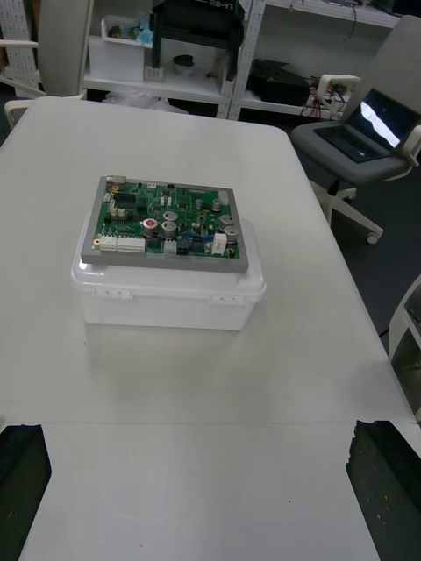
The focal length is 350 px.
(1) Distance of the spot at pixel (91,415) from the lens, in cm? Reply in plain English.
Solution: From the lens, the spot at pixel (91,415) is about 41.2 cm away.
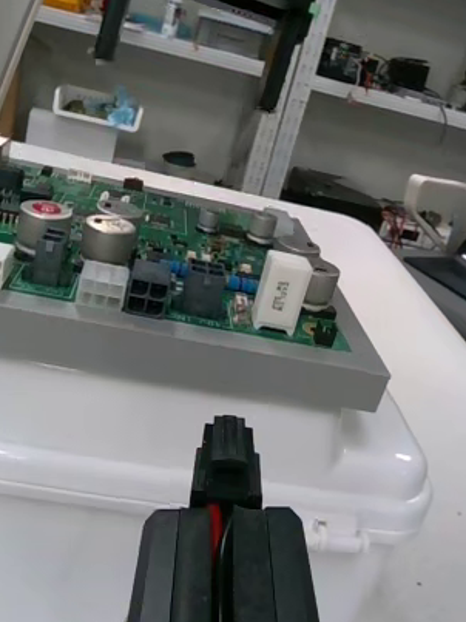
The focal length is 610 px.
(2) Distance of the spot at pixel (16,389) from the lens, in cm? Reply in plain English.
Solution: From the lens, the spot at pixel (16,389) is about 19.3 cm away.
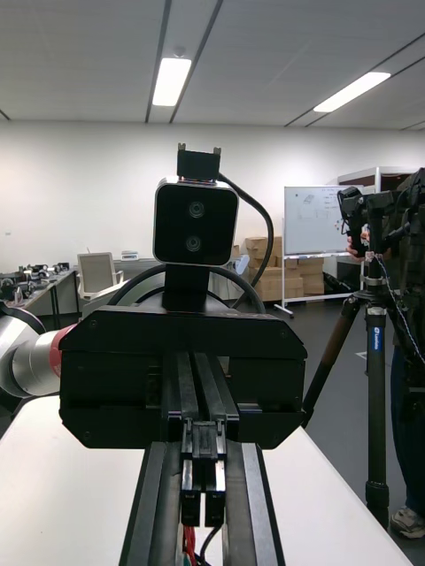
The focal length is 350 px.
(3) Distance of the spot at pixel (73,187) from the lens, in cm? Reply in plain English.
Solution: From the lens, the spot at pixel (73,187) is about 491.9 cm away.
